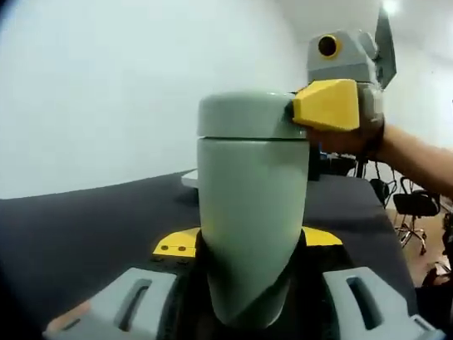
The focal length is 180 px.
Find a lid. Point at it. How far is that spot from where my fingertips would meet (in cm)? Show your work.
Where the fingertips would meet: at (242, 219), depth ≈ 12.4 cm
Lid: at (238, 114), depth ≈ 7.2 cm
Ahead = object depth − fingertip depth = 7.2 − 12.4 = -5.2 cm
Right of the fingertips ≈ 0.0 cm
Down from the fingertips ≈ -6.6 cm
Distance = √(ahead² + right² + down²) = √((-5.2)² + 0.0² + (-6.6)²) = 8.4 cm
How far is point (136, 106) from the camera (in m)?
0.48
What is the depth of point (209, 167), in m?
0.08
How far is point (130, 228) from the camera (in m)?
0.21
